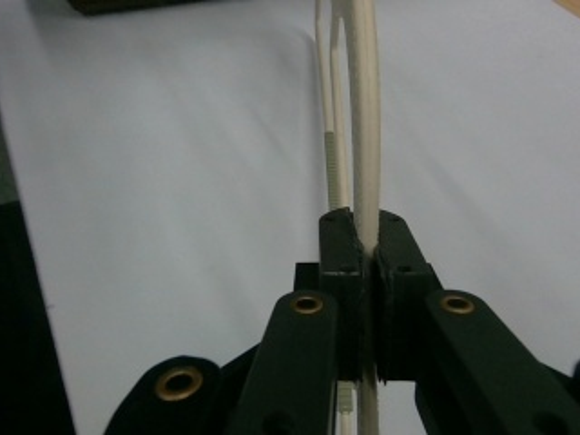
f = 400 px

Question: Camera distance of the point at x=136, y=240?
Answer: 207 mm

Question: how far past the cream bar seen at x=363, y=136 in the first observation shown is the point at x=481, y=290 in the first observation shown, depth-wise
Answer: 113 mm

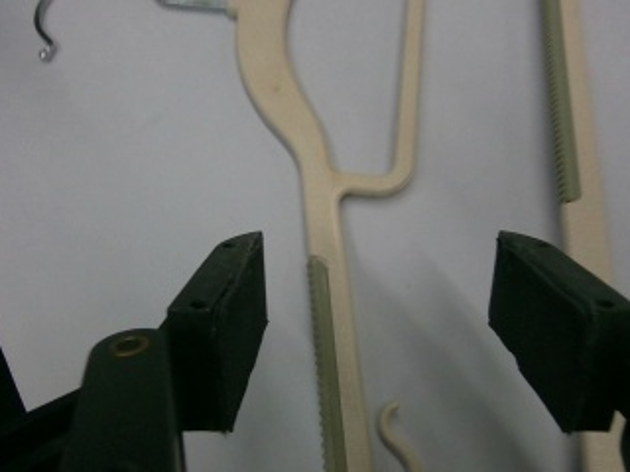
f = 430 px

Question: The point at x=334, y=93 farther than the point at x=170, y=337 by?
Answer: 82 mm

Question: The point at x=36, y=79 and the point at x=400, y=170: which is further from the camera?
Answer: the point at x=36, y=79

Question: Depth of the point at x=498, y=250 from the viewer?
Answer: 88 mm

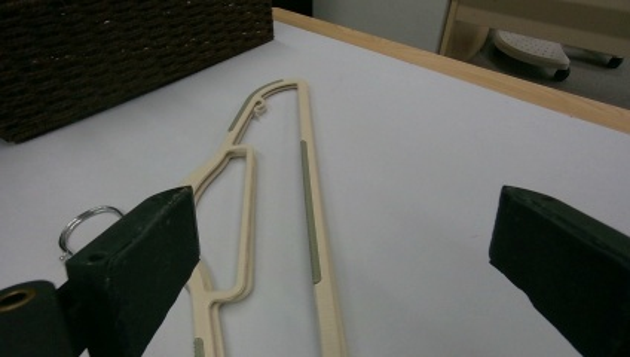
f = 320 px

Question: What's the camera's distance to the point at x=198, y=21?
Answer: 415 mm

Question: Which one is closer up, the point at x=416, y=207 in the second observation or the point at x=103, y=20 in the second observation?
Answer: the point at x=416, y=207 in the second observation

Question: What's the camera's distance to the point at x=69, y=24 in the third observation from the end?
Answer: 308 mm

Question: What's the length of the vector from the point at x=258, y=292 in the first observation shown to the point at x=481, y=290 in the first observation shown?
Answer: 115 mm

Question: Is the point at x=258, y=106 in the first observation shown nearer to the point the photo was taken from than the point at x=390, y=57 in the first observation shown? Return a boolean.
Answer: true

